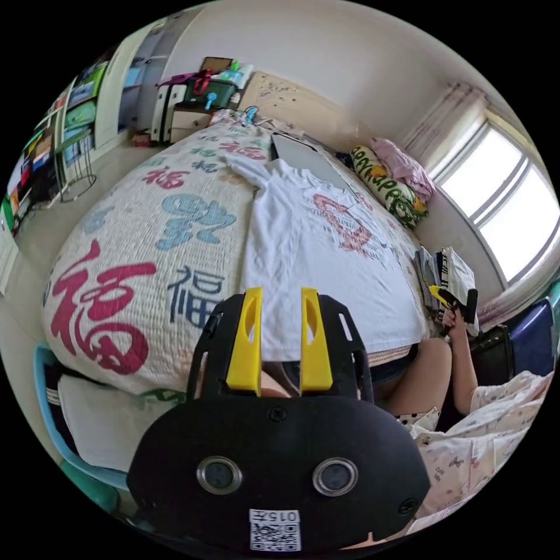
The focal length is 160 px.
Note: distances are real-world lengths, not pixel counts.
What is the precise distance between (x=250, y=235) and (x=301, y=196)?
0.326m

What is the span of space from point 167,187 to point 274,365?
0.522 metres

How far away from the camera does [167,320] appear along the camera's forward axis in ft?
0.697

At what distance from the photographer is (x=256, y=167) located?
0.565 meters

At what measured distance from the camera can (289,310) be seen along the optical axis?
306mm

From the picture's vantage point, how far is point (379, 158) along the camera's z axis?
1.423 meters

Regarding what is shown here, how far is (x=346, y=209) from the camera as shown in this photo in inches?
26.87

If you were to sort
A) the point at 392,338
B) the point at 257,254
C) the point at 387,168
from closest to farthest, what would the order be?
the point at 257,254, the point at 392,338, the point at 387,168

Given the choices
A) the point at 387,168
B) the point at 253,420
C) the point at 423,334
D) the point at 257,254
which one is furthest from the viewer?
the point at 387,168

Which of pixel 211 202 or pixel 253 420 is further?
pixel 211 202

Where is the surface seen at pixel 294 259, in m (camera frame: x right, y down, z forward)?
(0.027, -0.062, 0.378)

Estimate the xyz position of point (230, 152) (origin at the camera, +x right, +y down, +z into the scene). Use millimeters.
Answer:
(-251, -645, 613)

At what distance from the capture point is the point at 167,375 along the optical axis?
0.206 meters

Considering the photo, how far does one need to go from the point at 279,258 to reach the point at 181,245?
210 millimetres

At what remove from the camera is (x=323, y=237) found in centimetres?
47.4

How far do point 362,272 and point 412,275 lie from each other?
0.583 meters

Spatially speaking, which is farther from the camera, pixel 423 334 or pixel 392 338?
pixel 423 334

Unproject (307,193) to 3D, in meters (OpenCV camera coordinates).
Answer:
(0.102, -0.371, 0.597)

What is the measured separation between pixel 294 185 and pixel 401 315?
633 mm

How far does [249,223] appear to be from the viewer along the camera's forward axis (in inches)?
15.75

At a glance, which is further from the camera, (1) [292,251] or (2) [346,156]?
(2) [346,156]

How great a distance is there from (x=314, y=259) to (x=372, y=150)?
2.349 meters

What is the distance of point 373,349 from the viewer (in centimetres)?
35.5
